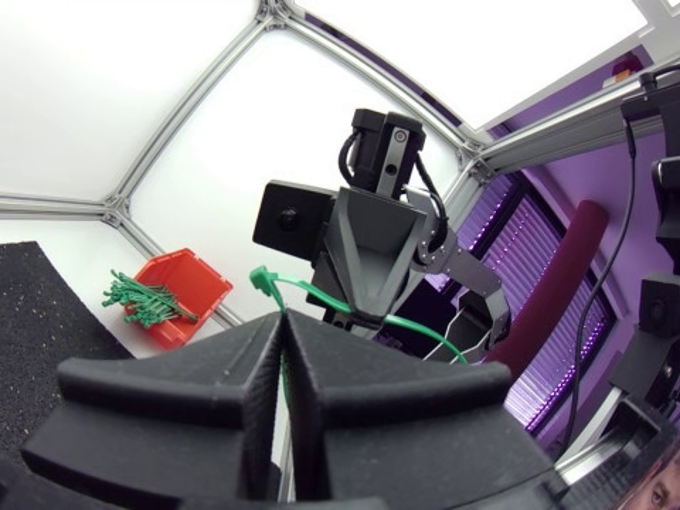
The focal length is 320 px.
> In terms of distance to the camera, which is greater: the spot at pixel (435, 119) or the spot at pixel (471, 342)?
The spot at pixel (435, 119).
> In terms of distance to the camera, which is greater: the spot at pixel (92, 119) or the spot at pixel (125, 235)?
The spot at pixel (125, 235).
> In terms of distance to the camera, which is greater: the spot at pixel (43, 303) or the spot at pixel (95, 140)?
The spot at pixel (95, 140).
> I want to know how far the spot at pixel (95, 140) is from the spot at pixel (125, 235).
Approximately 29.0 centimetres.
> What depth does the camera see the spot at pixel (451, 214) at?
Approximately 79.8 centimetres.
